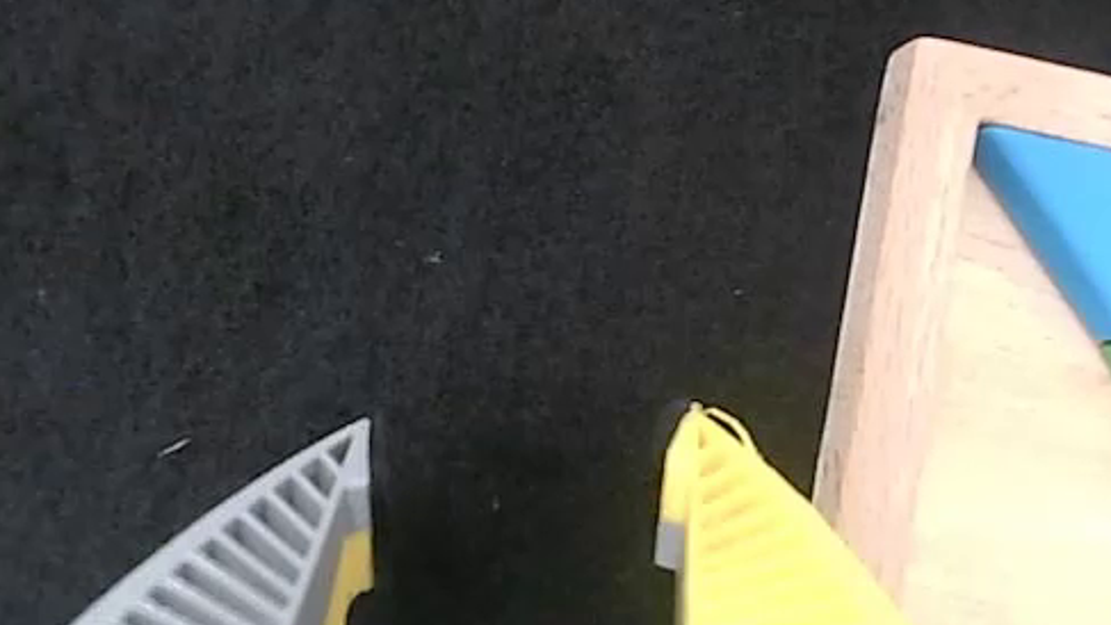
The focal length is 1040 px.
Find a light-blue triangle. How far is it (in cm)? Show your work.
Pixel: (1107, 217)
Edge pixels: (1070, 299), (1100, 147)
Size in the image = sqrt((1100 - 1070)^2 + (299 - 147)^2) = 155 px
Real size: about 2.1 cm
Depth = focal length * real size / size in the image = 1040 * 2.1 / 155 = 14.1 cm
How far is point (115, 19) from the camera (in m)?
0.140
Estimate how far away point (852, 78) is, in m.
0.147
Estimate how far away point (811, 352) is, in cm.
14.4
